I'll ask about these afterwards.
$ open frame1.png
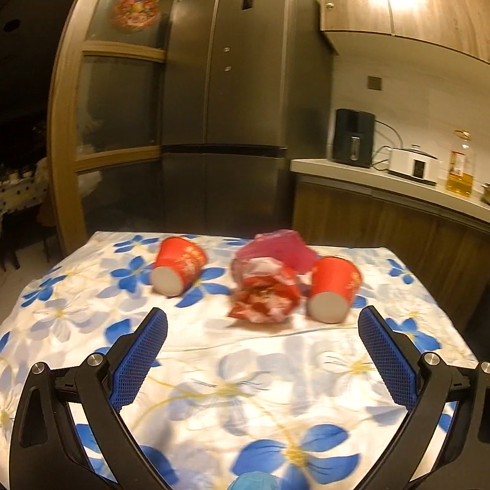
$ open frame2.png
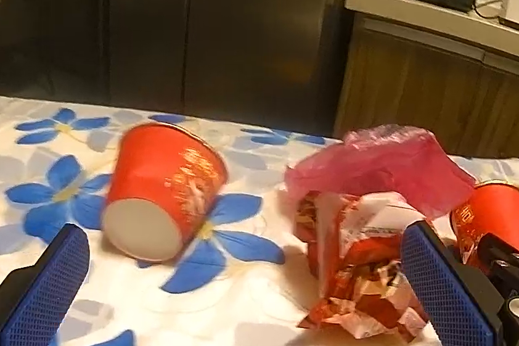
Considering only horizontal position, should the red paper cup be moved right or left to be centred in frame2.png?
Right.
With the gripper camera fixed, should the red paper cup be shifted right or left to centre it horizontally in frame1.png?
Left.
